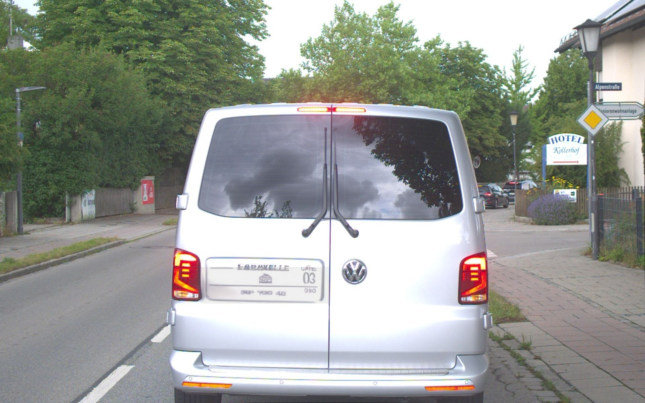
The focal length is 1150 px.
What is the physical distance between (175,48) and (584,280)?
112 ft

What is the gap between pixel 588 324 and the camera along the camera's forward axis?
1208 centimetres

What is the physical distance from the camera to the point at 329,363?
614cm

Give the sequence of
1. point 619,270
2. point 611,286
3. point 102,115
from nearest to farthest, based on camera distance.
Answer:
point 611,286 < point 619,270 < point 102,115

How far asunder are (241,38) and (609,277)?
124 ft

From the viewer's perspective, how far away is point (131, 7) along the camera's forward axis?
48598 millimetres

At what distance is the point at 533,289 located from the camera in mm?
15230

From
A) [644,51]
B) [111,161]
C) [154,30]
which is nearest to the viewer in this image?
[111,161]

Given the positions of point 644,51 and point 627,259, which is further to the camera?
point 644,51

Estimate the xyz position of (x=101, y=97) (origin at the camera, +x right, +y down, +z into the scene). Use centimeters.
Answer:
(-686, -311, 3605)

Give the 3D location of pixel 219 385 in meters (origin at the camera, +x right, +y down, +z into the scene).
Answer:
(-0.54, 1.00, 6.16)

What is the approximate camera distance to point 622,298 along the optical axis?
45.7 ft

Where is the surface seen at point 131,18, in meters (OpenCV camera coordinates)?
(-7.90, -7.42, 48.04)

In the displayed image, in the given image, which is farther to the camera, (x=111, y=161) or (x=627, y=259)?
(x=111, y=161)

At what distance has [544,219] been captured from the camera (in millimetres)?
36622

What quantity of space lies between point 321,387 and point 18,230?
78.7 ft

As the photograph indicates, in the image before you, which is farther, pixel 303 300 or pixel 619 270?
pixel 619 270

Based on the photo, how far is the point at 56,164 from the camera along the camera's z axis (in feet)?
121

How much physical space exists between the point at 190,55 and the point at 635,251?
31788 mm

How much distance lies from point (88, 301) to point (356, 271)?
9.00 m

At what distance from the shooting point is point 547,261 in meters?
21.0

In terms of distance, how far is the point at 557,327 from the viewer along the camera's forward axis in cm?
1193

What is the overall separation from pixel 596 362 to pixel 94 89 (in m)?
28.2
